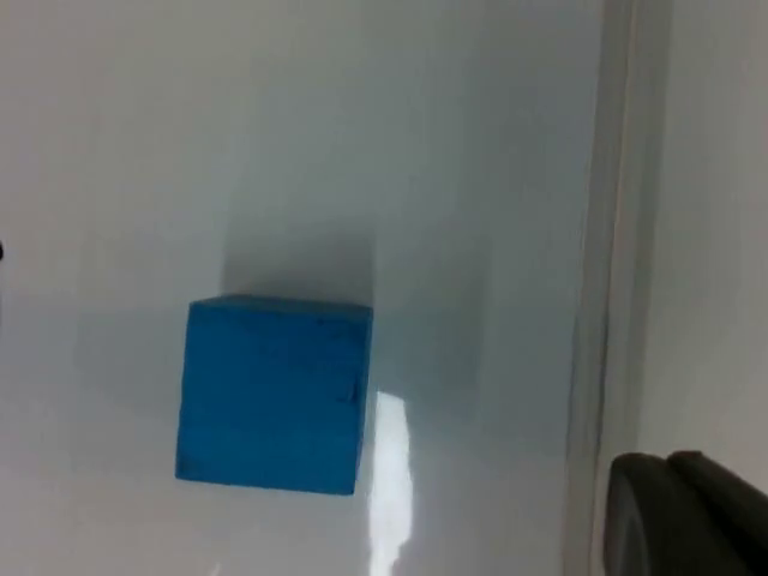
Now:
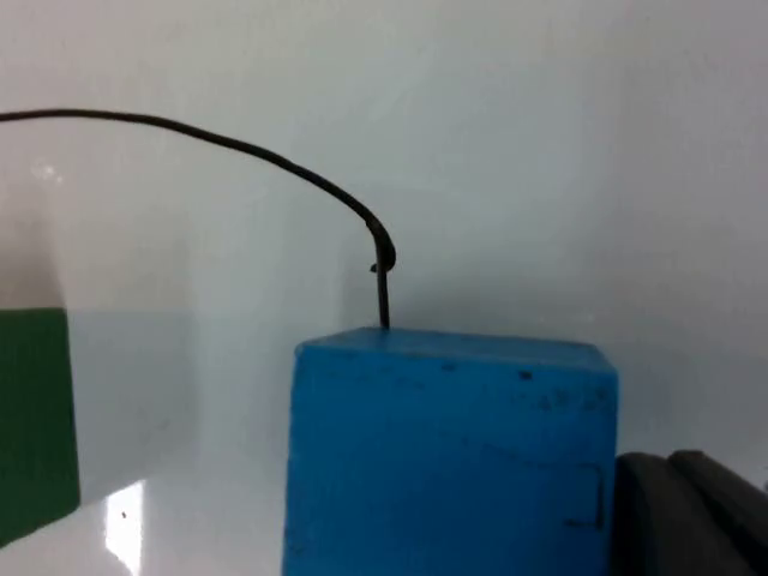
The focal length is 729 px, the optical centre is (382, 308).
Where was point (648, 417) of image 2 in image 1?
[169, 350]
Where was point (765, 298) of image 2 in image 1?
[232, 279]
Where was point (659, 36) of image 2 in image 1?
[171, 119]
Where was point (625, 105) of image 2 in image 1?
[153, 160]
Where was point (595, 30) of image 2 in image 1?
[134, 112]
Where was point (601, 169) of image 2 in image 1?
[140, 199]
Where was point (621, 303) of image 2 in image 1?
[153, 281]
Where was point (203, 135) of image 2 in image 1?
out of view
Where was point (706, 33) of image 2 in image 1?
[197, 119]
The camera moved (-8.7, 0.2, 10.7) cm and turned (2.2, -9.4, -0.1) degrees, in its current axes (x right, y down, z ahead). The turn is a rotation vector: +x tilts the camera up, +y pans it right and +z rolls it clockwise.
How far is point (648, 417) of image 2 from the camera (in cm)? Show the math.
In image 1: (169, 350)
Lens distortion: small
Corrected for the turn = (169, 350) rotated by (-2.2, 9.4, 0.1) degrees = (293, 376)
Parallax in x = 293 − 648 = -355 px
Pixels from centre = 293 − 382 = -89 px
Depth = (focal length × move right − pixels from centre × move ahead) / parallax = (729 × (-8.7) − (-89) × 10.7) / (-355) = (-6342.3 − (-952.3)) / (-355) = -5390 / (-355) = 15.2 cm
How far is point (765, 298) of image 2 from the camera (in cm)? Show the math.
In image 1: (232, 279)
Lens distortion: small
Corrected for the turn = (232, 279) rotated by (-2.2, 9.4, 0.1) degrees = (354, 307)
Parallax in x = 354 − 765 = -411 px
Pixels from centre = 354 − 382 = -28 px
Depth = (focal length × move right − pixels from centre × move ahead) / parallax = (729 × (-8.7) − (-28) × 10.7) / (-411) = (-6342.3 − (-299.6)) / (-411) = -6042.7 / (-411) = 14.7 cm
